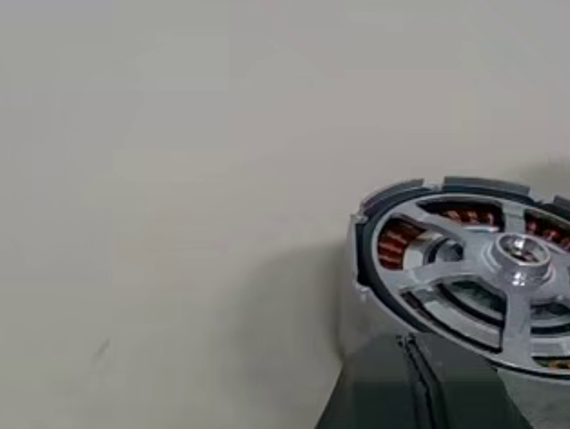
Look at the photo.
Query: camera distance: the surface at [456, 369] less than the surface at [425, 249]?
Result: Yes.
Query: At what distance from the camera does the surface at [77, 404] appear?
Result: It's roughly 160 mm from the lens.
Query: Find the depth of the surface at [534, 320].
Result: 168 mm or so.
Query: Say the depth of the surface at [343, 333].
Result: Roughly 183 mm.
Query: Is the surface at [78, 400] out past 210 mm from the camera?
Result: No.
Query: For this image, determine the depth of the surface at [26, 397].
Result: I'd say 160 mm.
